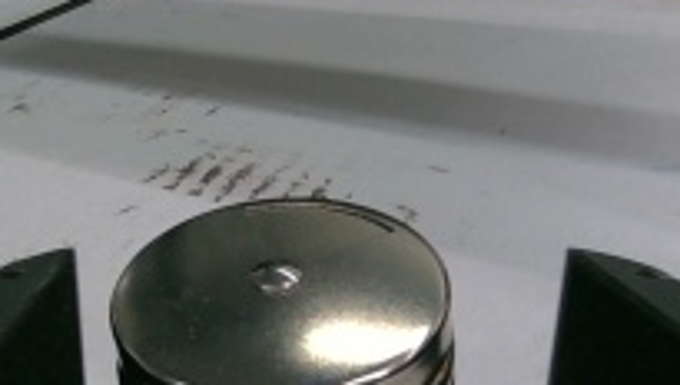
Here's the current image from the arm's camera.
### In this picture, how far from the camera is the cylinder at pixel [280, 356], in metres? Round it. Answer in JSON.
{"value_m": 0.07}

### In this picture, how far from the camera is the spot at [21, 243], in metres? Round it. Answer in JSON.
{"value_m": 0.24}

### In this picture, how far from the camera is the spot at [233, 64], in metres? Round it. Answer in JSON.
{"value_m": 0.38}

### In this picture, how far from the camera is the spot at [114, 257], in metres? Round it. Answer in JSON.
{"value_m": 0.23}

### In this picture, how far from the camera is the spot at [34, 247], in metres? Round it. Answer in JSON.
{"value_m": 0.24}

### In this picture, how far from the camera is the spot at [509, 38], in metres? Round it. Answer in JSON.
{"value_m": 0.38}

